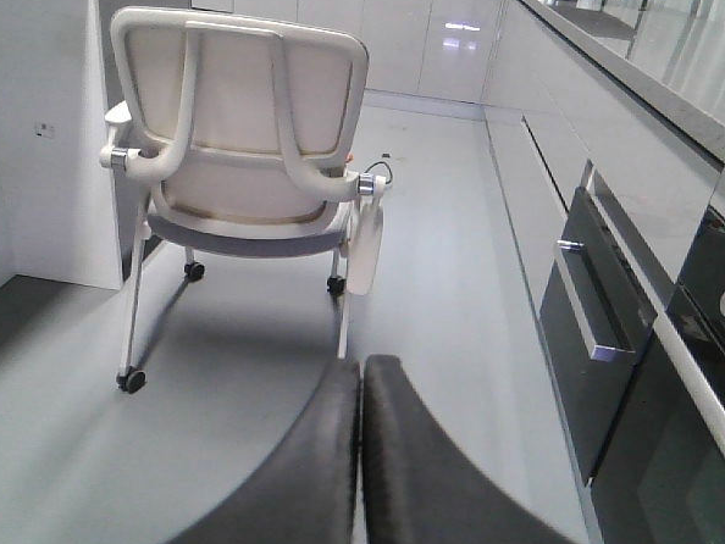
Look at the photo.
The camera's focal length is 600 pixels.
The estimated depth of the spot at pixel (x=525, y=229) from the camera is 205 cm.
The vector from the spot at pixel (x=305, y=456) to the spot at pixel (x=137, y=138) has a length of 116 cm.
The spot at pixel (x=45, y=268) lies at roughly 175 cm from the camera.
Looking through the camera, the spot at pixel (x=305, y=456) is about 8 cm away.
In the comparison between the spot at pixel (x=193, y=389) and the spot at pixel (x=512, y=184), the closer to the camera is the spot at pixel (x=193, y=389).
